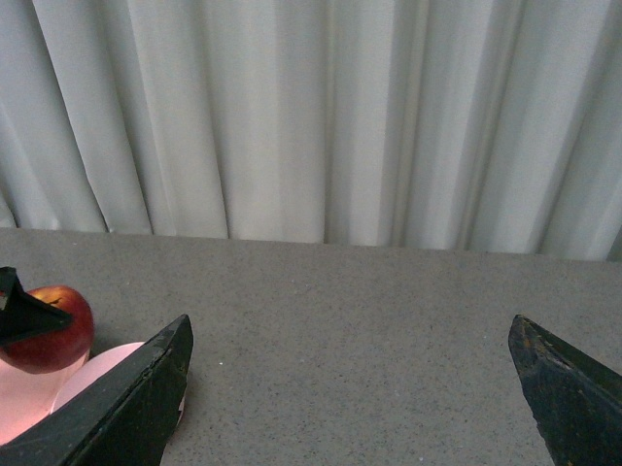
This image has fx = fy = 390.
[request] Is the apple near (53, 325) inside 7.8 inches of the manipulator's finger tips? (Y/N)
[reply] N
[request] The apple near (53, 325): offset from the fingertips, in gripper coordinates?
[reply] 8.9 inches left, 6.2 inches down and 6.6 inches forward
